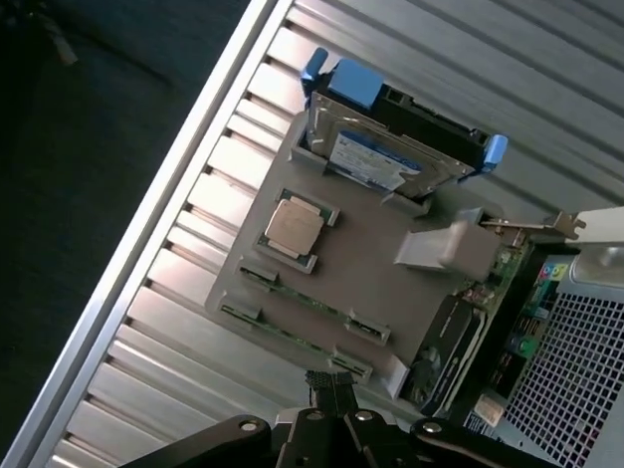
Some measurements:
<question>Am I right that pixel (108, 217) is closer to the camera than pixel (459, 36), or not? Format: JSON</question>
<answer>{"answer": false}</answer>
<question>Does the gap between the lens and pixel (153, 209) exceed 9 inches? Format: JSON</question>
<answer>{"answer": true}</answer>
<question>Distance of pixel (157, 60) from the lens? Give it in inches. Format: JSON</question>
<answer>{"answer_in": 48.9}</answer>
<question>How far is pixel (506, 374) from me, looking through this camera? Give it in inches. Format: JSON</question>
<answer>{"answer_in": 13.0}</answer>
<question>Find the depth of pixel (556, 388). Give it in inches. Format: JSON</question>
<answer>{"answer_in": 10.7}</answer>
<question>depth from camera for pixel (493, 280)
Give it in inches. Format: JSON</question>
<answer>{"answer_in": 11.6}</answer>
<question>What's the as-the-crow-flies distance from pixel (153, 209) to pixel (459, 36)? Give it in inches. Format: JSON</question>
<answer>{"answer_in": 13.4}</answer>
